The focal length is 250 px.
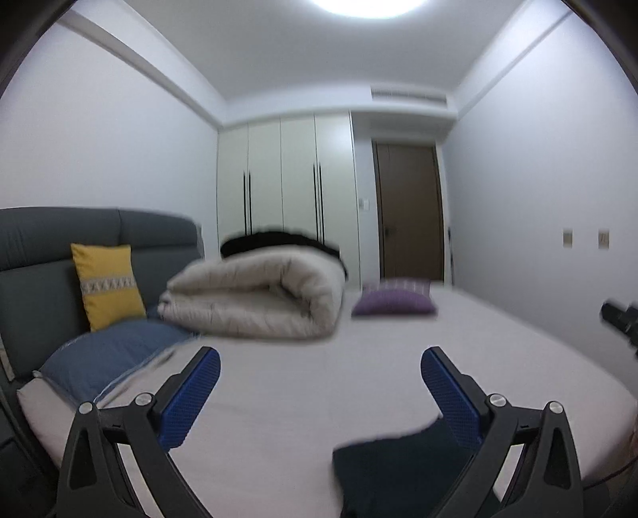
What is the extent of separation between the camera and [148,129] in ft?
4.094

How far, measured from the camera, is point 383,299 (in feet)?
3.652

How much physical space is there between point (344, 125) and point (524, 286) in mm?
2194

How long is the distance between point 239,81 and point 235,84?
56 mm

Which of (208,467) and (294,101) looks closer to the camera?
(208,467)

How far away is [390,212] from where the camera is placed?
9.025 feet

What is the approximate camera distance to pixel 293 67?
5.467 feet

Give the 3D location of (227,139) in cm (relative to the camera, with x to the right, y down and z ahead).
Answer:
(-102.2, -148.8, 228.2)

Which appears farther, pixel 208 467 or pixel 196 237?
pixel 196 237

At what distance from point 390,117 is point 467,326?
228.8cm

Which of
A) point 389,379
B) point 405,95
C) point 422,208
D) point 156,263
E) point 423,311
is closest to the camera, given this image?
point 389,379

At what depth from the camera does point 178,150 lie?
5.544ft

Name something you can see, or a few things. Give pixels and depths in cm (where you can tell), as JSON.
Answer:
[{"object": "folded dark green knitted garment", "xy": [399, 470], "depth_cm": 30.4}, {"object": "white bed sheet", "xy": [499, 339], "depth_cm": 70.9}, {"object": "yellow cushion", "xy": [108, 283]}]

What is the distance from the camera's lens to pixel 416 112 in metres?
1.973

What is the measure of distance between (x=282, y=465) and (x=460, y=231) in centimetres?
260.1

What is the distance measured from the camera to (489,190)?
64.18 inches

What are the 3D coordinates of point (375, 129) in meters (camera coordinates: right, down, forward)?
(0.664, -1.689, 2.455)

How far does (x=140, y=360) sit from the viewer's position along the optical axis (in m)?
0.716
